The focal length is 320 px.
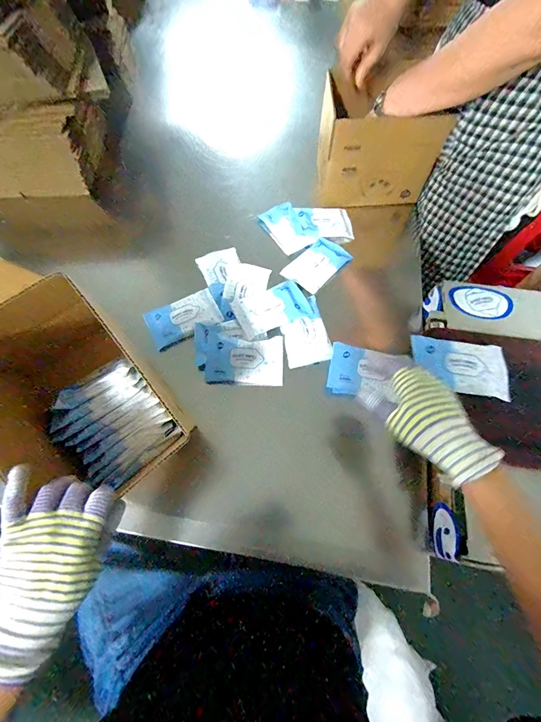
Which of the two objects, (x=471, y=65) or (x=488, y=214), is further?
(x=488, y=214)

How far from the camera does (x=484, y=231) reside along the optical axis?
656 mm

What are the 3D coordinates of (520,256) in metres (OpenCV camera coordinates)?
(1.223, -0.509, 1.582)

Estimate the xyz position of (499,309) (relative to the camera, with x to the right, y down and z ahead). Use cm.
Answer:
(39.3, -8.8, 55.4)

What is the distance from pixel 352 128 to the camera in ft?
2.031

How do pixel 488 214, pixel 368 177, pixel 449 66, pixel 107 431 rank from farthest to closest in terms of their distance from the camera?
pixel 368 177
pixel 488 214
pixel 449 66
pixel 107 431

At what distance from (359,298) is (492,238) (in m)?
0.359

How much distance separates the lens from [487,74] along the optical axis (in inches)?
19.23

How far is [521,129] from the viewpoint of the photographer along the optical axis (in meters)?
0.541

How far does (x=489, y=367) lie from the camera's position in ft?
1.580

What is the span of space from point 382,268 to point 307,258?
32.3 centimetres

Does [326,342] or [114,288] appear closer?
[326,342]

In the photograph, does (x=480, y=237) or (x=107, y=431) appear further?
(x=480, y=237)

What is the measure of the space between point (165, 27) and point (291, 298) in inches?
82.94

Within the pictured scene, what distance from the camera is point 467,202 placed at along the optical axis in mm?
650

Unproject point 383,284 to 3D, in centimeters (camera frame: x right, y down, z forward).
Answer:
(32.2, -21.8, 92.3)

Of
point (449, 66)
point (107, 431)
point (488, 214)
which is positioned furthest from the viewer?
point (488, 214)

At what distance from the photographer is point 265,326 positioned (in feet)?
1.964

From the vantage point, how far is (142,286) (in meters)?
0.749

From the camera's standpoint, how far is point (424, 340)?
0.500 m

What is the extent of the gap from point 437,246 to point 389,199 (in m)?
0.168

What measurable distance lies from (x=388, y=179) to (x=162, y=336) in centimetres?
61.0

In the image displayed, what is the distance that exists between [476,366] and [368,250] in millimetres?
531
